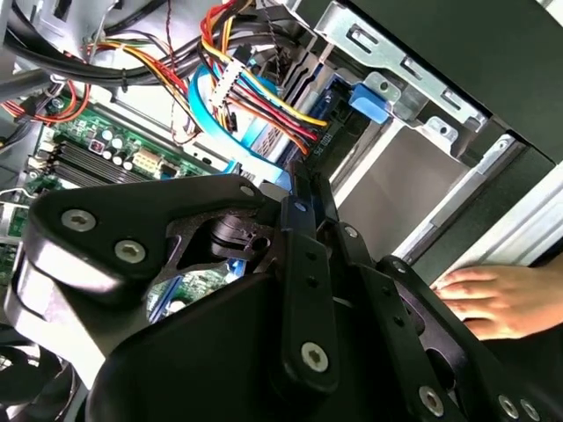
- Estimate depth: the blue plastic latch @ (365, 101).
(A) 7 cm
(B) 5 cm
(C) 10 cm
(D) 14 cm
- (D) 14 cm
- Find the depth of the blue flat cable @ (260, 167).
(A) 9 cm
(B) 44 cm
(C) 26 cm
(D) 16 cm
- (D) 16 cm
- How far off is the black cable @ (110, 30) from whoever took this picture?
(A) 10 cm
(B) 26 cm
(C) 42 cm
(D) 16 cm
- (B) 26 cm
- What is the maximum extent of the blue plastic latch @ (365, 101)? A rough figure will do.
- 2 cm
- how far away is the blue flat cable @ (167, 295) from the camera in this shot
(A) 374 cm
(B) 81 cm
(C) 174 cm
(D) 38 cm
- (D) 38 cm
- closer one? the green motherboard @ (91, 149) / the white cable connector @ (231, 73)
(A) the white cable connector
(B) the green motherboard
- (A) the white cable connector
